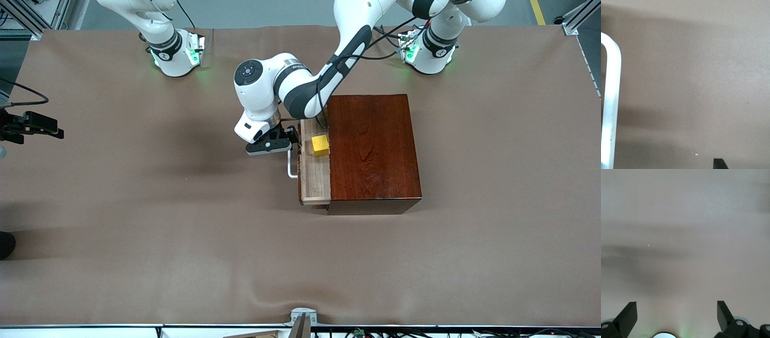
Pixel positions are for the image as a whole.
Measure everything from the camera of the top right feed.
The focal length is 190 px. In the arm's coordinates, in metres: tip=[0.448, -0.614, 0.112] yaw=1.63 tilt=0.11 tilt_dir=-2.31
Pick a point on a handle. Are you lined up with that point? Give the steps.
Handle: at (610, 104)
Where the gripper would land: (669, 137)
Gap right in the image ≈ -0.028 m
Gap up in the image ≈ 0.058 m
Image right, in the arm's axes = (cos(yaw), sin(yaw)) = (cos(1.63), sin(1.63)) = (-0.059, 0.998)
Image up, in the arm's axes = (-sin(yaw), cos(yaw)) = (-0.998, -0.059)
Move = gap right × image right + gap up × image up = -0.028 × (-0.059, 0.998) + 0.058 × (-0.998, -0.059) = (-0.056, -0.031) m
Target = tip + move = (0.448, -0.614) + (-0.056, -0.031) = (0.392, -0.645) m
Distance to move = √((-0.056)² + (-0.031)²) = 0.064 m
Lined up (within 0.02 m)? 0.064 ≥ 0.02, so no
